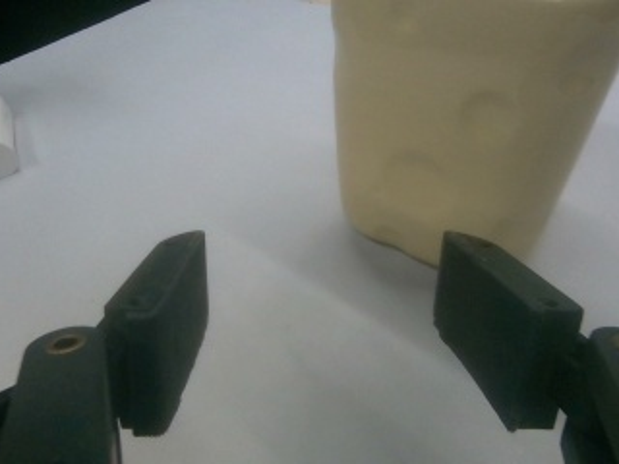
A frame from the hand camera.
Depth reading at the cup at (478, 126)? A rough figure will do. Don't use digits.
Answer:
thirteen centimetres
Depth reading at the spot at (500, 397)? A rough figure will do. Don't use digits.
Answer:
eight centimetres
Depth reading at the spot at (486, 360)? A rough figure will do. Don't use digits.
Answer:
eight centimetres
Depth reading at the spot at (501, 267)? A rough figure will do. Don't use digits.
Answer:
eight centimetres
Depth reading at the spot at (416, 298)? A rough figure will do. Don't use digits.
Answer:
eighteen centimetres
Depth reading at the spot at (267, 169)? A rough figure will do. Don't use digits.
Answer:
twenty-five centimetres
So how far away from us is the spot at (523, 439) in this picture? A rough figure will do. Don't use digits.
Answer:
fourteen centimetres
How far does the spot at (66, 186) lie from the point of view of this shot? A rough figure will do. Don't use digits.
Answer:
twenty-five centimetres
